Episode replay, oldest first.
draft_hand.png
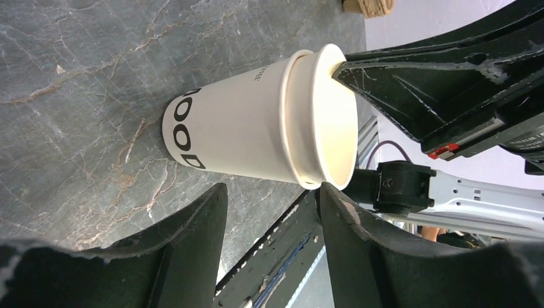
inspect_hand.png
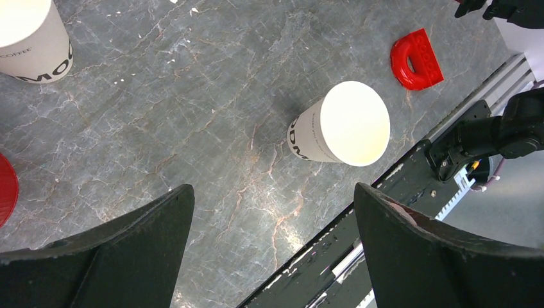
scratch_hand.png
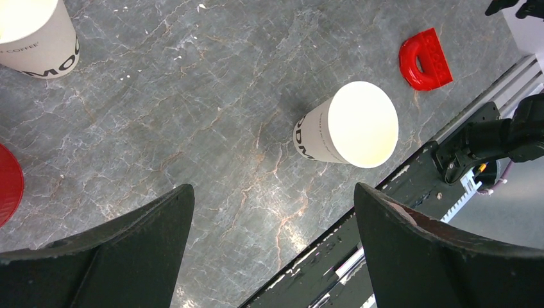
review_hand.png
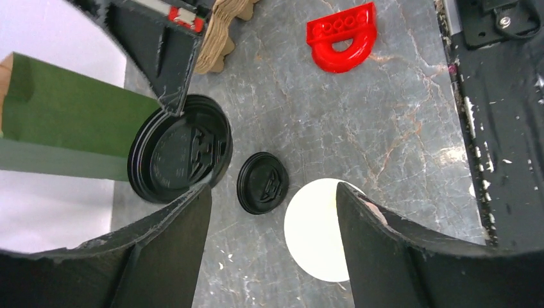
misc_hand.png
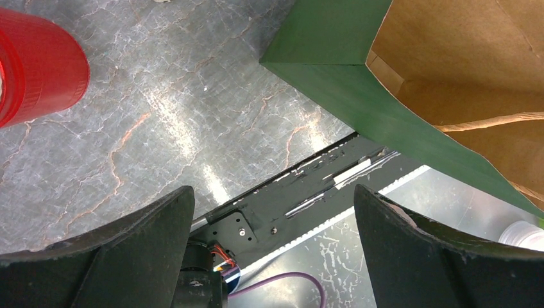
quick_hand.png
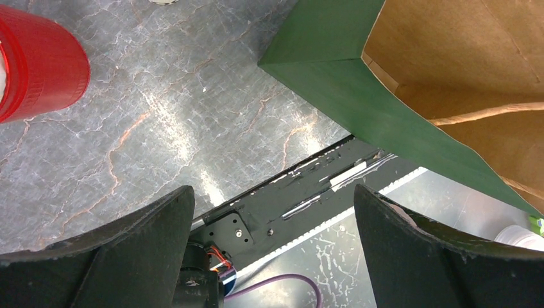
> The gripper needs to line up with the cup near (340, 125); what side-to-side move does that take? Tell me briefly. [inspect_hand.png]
Maybe 2.6 inches to the right.
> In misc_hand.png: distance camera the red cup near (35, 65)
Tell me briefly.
Roughly 8.8 inches from the viewpoint.
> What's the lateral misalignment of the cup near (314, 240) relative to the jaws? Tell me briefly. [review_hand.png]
I'd say 1.4 inches to the right.
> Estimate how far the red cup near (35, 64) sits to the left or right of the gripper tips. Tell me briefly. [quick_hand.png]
About 7.5 inches to the left.
